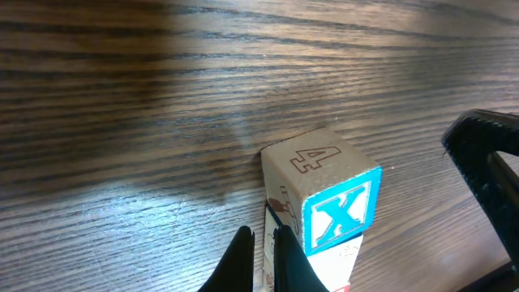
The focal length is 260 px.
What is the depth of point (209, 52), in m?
0.074
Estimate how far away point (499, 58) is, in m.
0.131
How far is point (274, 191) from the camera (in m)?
0.096
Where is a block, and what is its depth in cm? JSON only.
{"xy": [323, 178], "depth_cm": 8.2}
